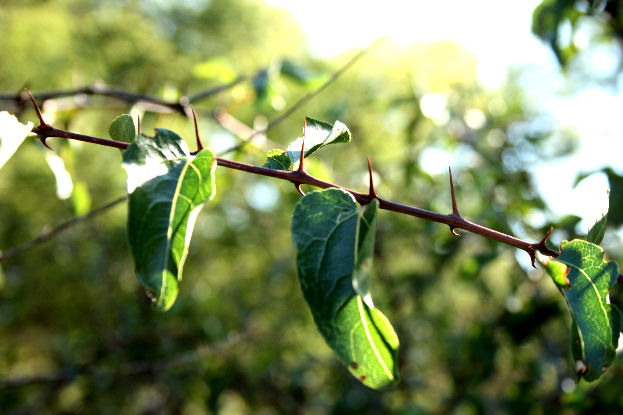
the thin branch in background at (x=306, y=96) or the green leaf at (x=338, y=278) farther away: the thin branch in background
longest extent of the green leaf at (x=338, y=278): 4.2 centimeters
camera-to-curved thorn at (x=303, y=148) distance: 10.0 centimeters
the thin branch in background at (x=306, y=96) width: 0.2 centimeters
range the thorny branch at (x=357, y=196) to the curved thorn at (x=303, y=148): 1.6 centimeters
